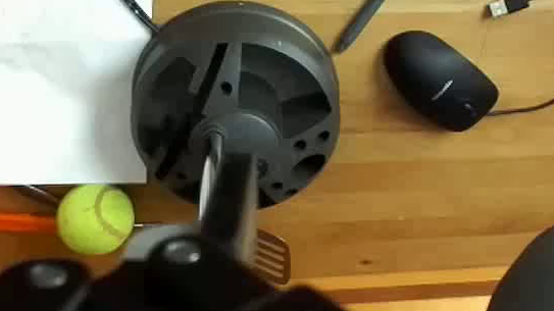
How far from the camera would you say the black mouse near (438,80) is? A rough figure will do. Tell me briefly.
I'd estimate 24 inches.
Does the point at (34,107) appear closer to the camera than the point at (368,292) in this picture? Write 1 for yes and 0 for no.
1
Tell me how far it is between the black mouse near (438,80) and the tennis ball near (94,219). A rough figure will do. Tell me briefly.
Approximately 12 inches.
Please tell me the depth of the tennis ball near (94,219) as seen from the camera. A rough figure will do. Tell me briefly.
25 inches from the camera.
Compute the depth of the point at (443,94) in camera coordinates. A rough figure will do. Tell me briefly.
24 inches, roughly.
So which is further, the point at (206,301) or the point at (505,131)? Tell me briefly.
The point at (505,131) is further.
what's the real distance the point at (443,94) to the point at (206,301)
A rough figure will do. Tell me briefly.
Roughly 21 inches.
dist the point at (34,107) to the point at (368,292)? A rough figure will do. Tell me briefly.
Estimated: 14 inches.
